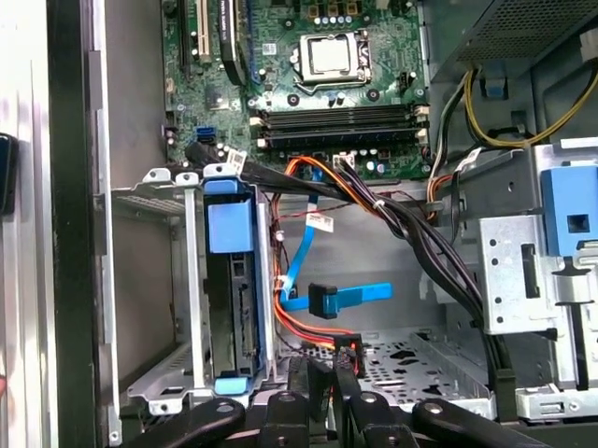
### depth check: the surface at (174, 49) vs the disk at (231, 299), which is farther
surface at (174, 49)

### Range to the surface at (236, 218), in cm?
19.9

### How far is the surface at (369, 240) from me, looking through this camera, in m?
0.356

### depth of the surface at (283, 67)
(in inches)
13.6

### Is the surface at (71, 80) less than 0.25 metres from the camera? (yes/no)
Yes

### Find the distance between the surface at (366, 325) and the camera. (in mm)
350

